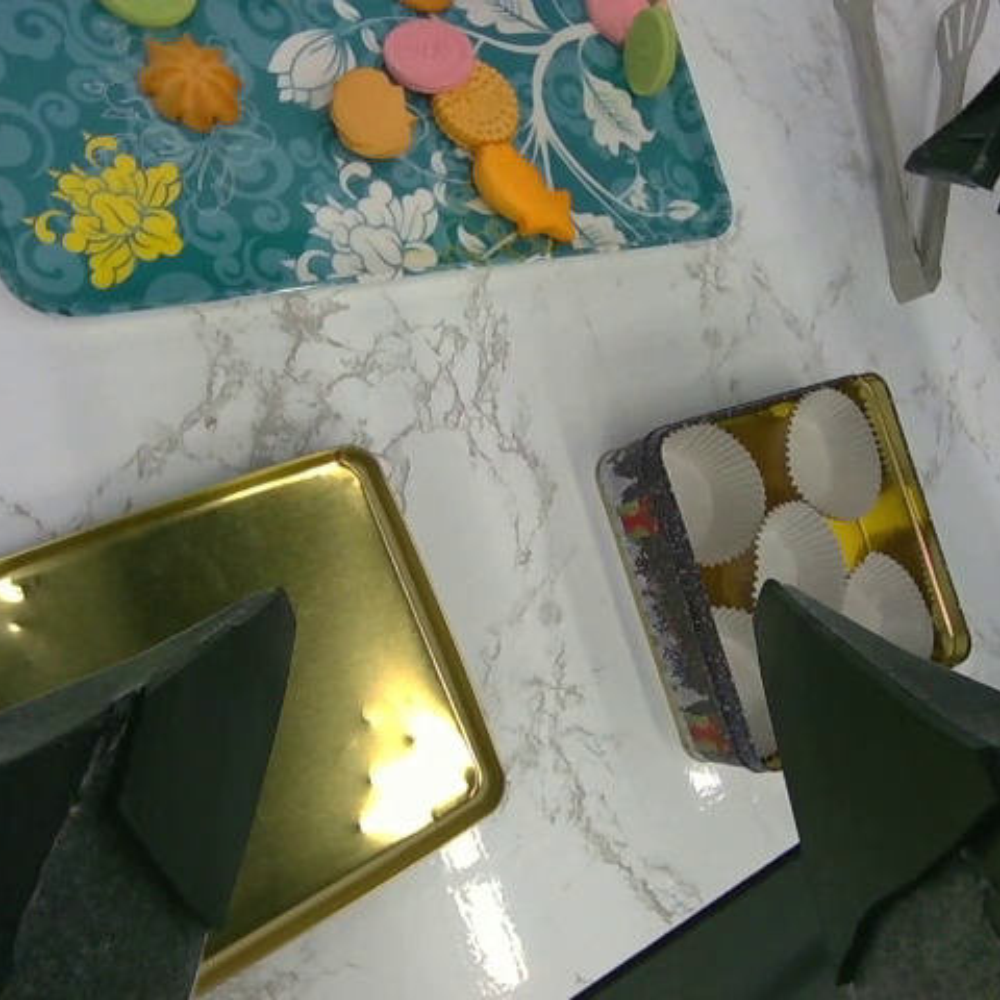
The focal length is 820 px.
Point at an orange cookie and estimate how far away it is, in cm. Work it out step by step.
Pixel: (478, 115)
Edges: (459, 87), (505, 142)
Apparent span = √((505 − 459)² + (142 − 87)²) = 72 px
Actual span ≈ 3.5 cm
Distance from the camera = focal length × actual span ÷ apparent span = 820 × 3.5 ÷ 72 = 39.9 cm
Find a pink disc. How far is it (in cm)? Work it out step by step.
Pixel: (426, 53)
Edges: (384, 56), (473, 56)
Apparent span = 473 − 384 = 89 px
Actual span ≈ 4.5 cm
Distance from the camera = focal length × actual span ÷ apparent span = 820 × 4.5 ÷ 89 = 41.5 cm
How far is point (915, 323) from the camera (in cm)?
56.4
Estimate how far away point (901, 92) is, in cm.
60.3
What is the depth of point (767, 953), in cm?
41.9
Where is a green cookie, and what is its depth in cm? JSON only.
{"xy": [653, 40], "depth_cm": 44.9}
